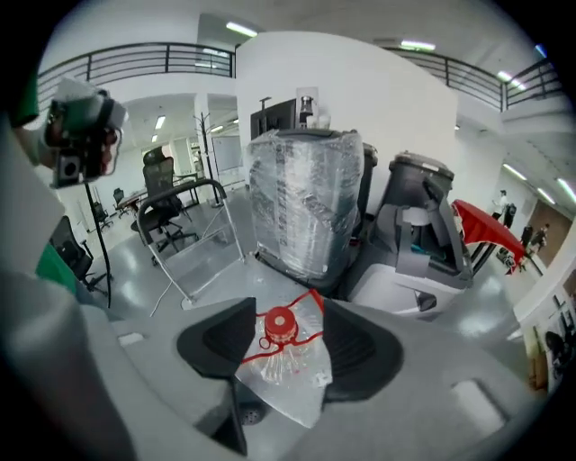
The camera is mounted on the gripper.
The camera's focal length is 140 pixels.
**I wonder if pixel x=266, y=117 is further away from the camera than pixel x=187, y=295.
(A) No
(B) Yes**
(B)

**How far into the scene is pixel x=334, y=268, counting from the camera?
(A) 88.5 centimetres
(B) 53.2 centimetres**
(A)

**Depth of pixel x=350, y=123 from the viewer?
(A) 47.2 centimetres
(B) 147.6 centimetres
(C) 83.5 centimetres**
(B)

**For this image, determine the depth of pixel x=282, y=188.
(A) 115.7 centimetres
(B) 68.6 centimetres**
(B)

**Give the depth of pixel x=268, y=194 relative to the camera.
(A) 130.1 centimetres
(B) 43.9 centimetres
(C) 224.0 centimetres
(D) 75.5 centimetres**
(D)

**pixel x=260, y=146 further than 40 centimetres from cam
(A) No
(B) Yes**
(B)

